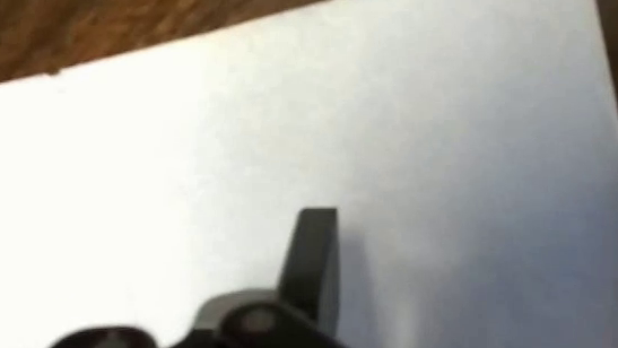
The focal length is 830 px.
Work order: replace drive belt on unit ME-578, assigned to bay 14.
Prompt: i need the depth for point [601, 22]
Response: The camera sees point [601, 22] at a depth of 15.9 cm.

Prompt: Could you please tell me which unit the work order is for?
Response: Unit ME-578.

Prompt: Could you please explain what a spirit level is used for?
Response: A spirit level is used to check whether a surface is perfectly horizontal or vertical.

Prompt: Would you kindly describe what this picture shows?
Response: A dark gripper reaches in from the bottom over a large, plain, pale flat sheet or board, with a brown wood-like surface visible behind it.

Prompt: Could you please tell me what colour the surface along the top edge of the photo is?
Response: The surface along the top edge is brown.

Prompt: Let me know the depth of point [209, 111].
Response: In this image, the depth of point [209, 111] is roughly 18.4 cm.

